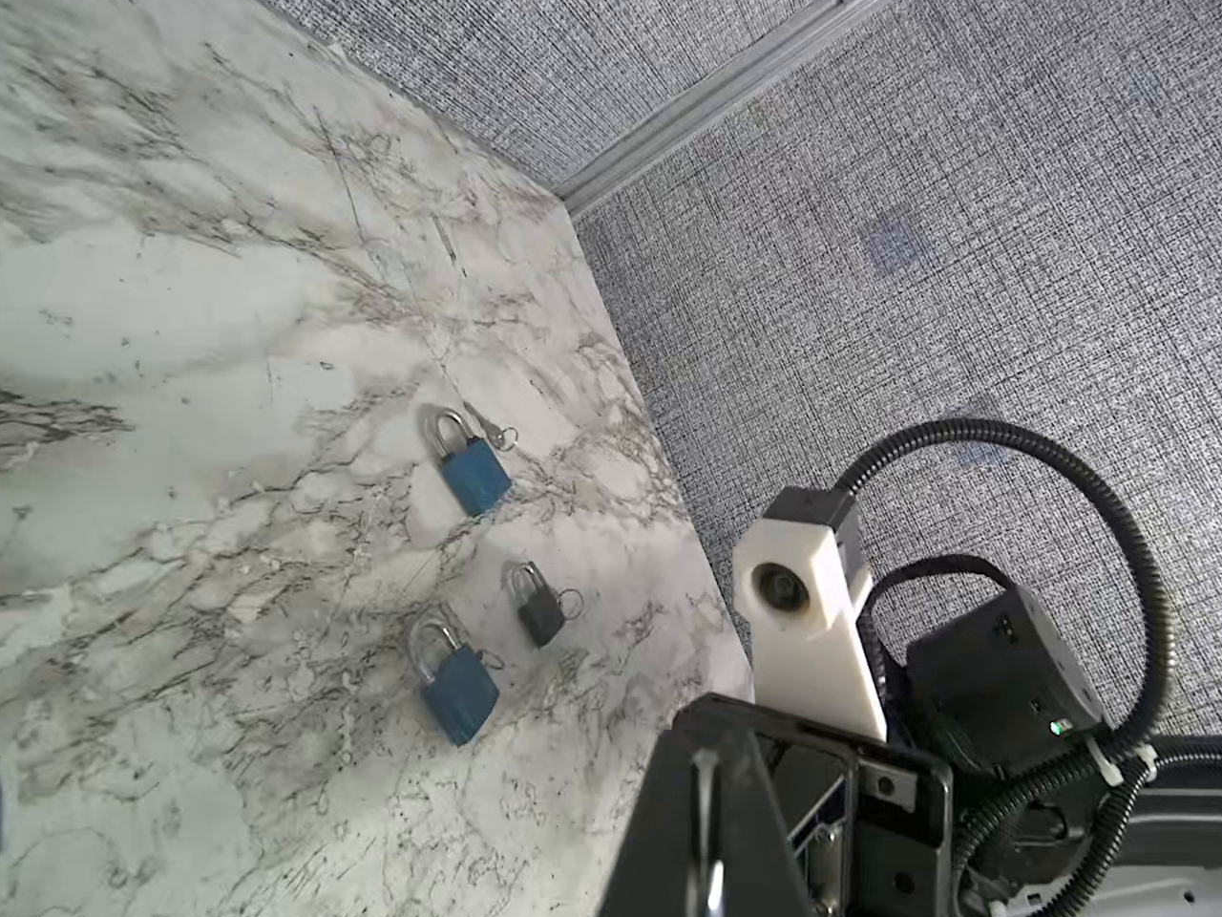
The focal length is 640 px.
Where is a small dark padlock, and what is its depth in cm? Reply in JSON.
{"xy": [540, 610], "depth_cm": 43.6}
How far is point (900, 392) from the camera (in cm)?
76.4
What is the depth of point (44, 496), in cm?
23.1
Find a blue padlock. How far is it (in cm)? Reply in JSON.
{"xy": [476, 479], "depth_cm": 42.5}
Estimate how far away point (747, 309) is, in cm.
82.7
